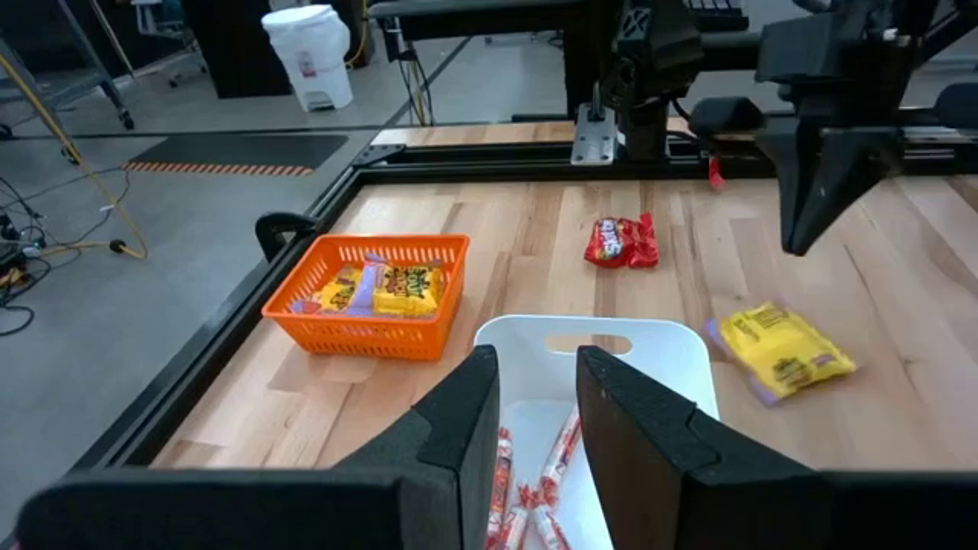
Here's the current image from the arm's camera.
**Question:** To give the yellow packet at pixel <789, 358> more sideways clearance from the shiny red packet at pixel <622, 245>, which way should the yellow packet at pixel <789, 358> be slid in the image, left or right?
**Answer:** right

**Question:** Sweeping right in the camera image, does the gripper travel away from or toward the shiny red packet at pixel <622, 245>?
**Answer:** toward

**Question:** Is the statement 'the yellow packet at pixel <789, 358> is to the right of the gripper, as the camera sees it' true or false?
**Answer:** true

